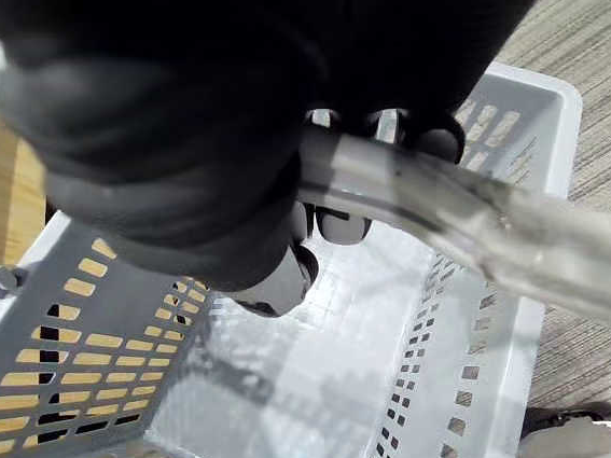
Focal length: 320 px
The z-distance from the camera to the point at (209, 295) is 36 cm.
The point at (51, 302) lies at roughly 18 cm from the camera.
Straight-line distance, the point at (186, 126) to the point at (84, 331): 23 cm.
Subtracting the depth of the point at (186, 126) from that of the point at (377, 206) gives 3 cm.
Along the camera's viewing axis, the point at (84, 331) is 22 cm out.
